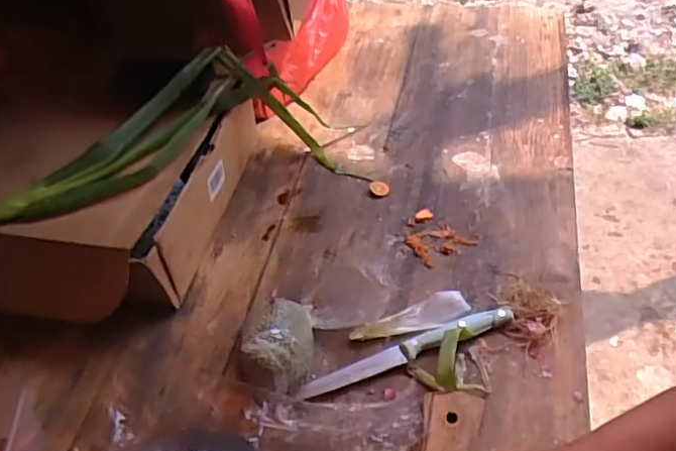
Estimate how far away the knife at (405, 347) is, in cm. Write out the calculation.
Opposite edges: (296, 397), (510, 309)
Real span across the view ≈ 21.9 cm
Apparent span = √((510 - 296)² + (397 - 309)²) = 231 px
Focal length ≈ 610 px
Distance = focal length × real span / apparent span = 610 × 21.9 / 231 = 57.8 cm
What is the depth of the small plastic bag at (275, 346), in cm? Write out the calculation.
Opposite edges: (280, 298), (280, 395)
Real span across the view ≈ 8.9 cm
Apparent span = 395 - 298 = 97 px
Distance = focal length × real span / apparent span = 610 × 8.9 / 97 = 56.0 cm
